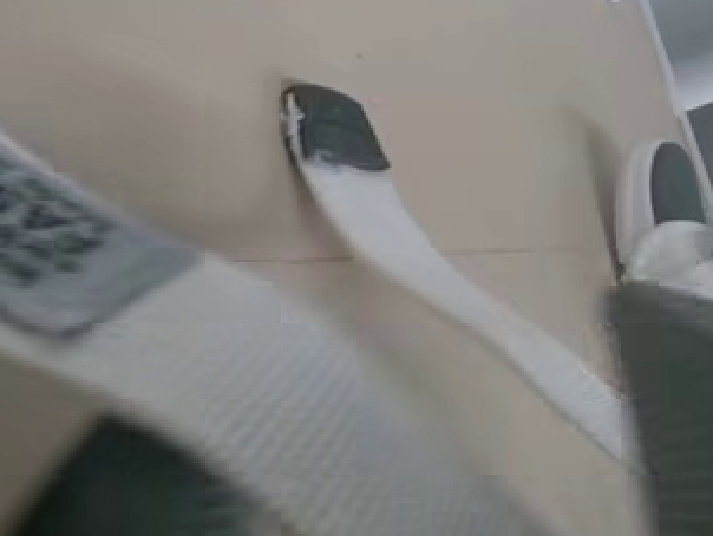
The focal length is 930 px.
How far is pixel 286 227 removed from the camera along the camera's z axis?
0.171 m

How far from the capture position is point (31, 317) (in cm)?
6.7

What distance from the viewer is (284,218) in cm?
17.1

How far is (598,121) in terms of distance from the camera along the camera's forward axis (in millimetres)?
460

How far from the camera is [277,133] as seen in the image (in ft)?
0.594

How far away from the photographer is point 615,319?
3.46 inches
